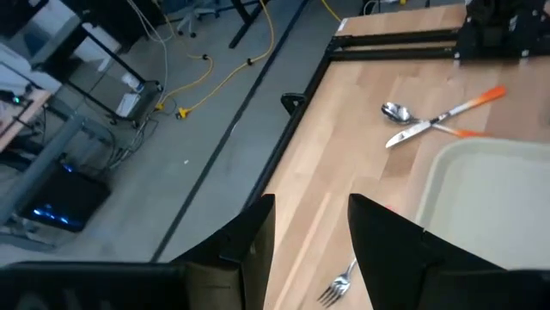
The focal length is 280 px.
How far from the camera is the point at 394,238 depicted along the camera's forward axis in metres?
0.069

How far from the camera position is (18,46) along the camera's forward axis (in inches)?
121.35

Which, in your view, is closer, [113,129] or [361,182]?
[361,182]

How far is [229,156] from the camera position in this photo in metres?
2.199

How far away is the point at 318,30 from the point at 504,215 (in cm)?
246.8

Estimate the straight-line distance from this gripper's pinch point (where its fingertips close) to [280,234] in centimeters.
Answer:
48.7

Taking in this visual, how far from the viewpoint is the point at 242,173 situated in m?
2.035

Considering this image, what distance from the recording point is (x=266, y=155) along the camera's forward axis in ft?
6.619

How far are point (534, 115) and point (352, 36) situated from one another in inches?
18.24

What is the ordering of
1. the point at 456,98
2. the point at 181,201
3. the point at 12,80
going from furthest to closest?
the point at 12,80 > the point at 181,201 > the point at 456,98

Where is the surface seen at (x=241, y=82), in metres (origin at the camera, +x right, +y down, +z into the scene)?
(-0.353, -0.729, 2.684)

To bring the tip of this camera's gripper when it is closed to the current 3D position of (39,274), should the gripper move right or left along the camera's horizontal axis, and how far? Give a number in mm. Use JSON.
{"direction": "left", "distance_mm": 41}

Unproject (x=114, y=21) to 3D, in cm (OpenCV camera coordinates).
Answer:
(-263.0, -219.1, 444.3)

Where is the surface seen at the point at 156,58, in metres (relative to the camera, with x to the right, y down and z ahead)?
(-1.780, -1.467, 4.074)

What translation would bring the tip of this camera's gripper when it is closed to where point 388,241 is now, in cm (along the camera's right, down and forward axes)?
(1.8, 0.2, -4.1)

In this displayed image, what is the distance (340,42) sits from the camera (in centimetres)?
78.0

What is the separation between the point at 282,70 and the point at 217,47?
4.122 ft

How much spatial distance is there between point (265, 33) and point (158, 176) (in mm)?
1844

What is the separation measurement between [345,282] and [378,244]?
0.445 meters

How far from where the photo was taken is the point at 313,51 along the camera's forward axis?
95.06 inches

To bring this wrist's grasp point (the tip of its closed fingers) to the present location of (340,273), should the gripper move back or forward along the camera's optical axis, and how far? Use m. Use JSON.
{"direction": "forward", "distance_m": 0.372}

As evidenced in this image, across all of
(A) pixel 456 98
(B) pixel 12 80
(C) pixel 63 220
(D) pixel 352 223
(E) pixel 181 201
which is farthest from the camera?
(B) pixel 12 80

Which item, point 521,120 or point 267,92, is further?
point 267,92

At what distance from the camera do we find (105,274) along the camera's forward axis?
0.117 feet

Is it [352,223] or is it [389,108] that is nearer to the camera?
[352,223]

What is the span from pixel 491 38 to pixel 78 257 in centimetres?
310.8

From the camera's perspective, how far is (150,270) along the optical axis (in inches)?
1.39
